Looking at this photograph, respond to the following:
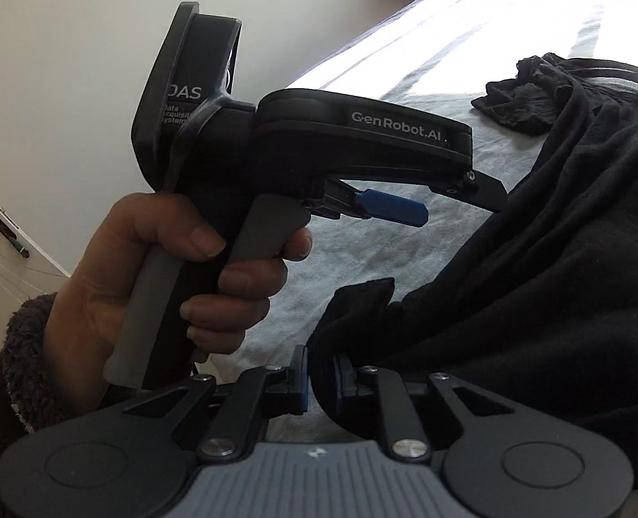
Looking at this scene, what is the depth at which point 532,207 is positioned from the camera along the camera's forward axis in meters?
0.184

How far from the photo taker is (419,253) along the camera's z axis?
24.4cm

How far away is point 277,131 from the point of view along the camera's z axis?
0.356 feet

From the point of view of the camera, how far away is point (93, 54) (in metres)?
1.050

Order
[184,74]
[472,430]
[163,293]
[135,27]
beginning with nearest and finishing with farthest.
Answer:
[472,430] → [184,74] → [163,293] → [135,27]

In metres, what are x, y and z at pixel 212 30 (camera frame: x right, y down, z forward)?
(-0.046, -0.102, 0.113)

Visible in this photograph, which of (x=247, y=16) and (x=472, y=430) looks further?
(x=247, y=16)

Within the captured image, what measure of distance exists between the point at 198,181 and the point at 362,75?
70.9cm

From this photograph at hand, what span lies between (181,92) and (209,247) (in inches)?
2.56

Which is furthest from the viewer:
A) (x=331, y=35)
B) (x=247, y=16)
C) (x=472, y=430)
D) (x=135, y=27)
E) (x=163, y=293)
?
(x=331, y=35)

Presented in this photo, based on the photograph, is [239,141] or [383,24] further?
[383,24]

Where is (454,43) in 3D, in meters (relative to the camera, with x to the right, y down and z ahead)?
(0.287, -0.464, 0.541)

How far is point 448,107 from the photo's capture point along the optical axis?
1.210 feet

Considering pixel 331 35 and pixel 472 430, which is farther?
pixel 331 35

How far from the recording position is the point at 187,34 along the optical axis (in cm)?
10.9

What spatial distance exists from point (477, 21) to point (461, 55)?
0.991ft

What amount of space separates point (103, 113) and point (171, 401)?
1638 millimetres

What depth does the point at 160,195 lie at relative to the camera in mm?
124

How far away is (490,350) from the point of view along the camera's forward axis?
5.66 inches

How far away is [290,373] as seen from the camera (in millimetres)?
101

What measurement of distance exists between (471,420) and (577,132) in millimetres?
259

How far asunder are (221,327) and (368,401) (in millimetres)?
78

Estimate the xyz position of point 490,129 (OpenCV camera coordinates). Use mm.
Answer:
(181, -139, 293)
